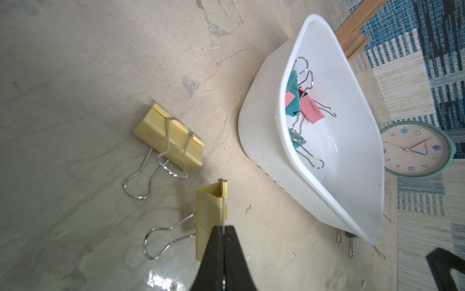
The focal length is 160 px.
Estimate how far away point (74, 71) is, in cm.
10.7
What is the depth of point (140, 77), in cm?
13.3
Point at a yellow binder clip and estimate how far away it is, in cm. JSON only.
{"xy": [160, 129], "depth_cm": 11.5}
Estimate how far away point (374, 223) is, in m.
0.20
